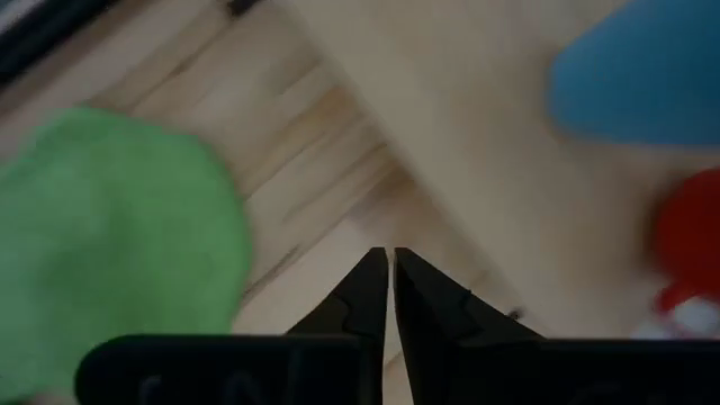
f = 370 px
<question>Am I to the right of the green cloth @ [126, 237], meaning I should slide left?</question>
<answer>Yes</answer>
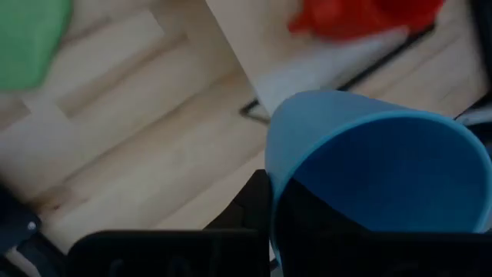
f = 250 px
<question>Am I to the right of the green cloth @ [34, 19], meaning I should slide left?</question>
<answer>Yes</answer>
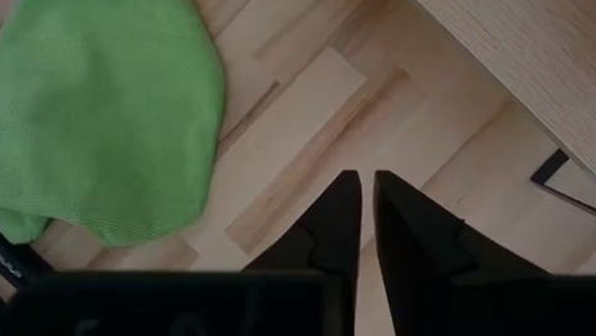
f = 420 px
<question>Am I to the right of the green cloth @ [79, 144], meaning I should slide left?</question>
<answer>Yes</answer>
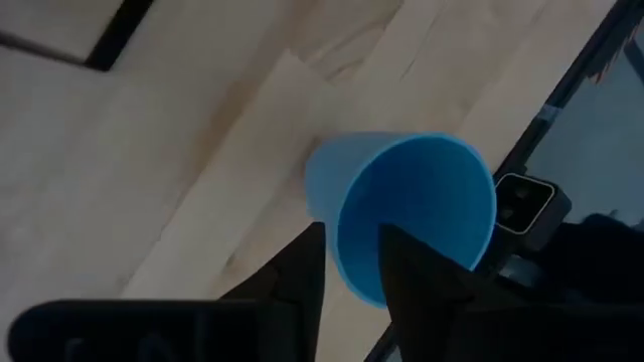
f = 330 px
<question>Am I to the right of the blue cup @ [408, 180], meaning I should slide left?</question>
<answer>No</answer>
